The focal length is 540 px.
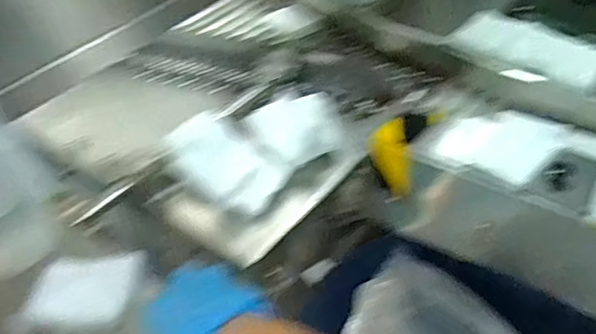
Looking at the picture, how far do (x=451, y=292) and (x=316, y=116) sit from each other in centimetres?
35.0

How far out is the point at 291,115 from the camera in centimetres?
67.0

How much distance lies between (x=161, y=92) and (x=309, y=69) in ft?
0.79

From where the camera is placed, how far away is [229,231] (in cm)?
63.0

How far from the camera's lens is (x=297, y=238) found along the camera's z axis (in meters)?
1.29

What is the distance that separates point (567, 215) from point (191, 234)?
41.6 centimetres

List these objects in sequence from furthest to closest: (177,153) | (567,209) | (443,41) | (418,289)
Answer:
(418,289) → (443,41) → (177,153) → (567,209)

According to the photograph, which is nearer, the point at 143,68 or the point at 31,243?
the point at 31,243

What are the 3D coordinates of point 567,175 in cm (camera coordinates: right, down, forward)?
(28.5, 0.9, 54.4)

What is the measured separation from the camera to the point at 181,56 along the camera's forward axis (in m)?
0.92

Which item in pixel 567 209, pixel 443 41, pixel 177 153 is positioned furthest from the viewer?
pixel 443 41

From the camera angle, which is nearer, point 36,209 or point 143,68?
point 36,209

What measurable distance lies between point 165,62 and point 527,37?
565 millimetres

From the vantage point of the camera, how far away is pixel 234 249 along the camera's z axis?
61.2 cm

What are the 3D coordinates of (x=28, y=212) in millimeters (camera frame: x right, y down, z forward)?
(-261, 45, 561)

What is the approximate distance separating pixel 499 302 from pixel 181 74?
82.2cm

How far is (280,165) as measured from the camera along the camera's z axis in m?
0.64

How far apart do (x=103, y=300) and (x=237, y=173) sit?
190mm

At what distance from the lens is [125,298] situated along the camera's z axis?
537mm

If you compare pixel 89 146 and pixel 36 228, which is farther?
pixel 89 146

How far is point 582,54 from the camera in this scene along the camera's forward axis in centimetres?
66.6

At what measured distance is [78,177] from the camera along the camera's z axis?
0.75 metres

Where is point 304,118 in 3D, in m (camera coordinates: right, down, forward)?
(0.009, -0.060, 0.667)
